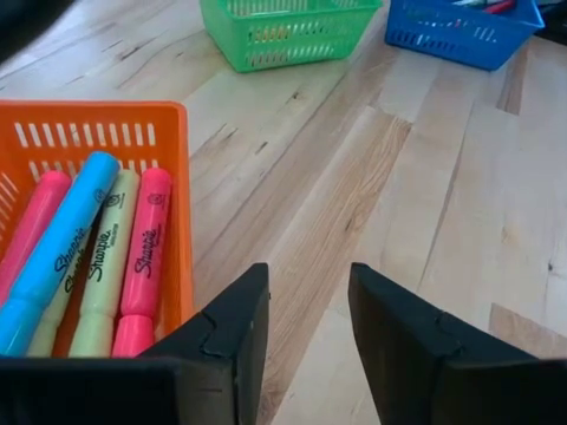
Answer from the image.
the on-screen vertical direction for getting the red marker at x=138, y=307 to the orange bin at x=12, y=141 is up
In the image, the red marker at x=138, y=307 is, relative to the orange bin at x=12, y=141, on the right.
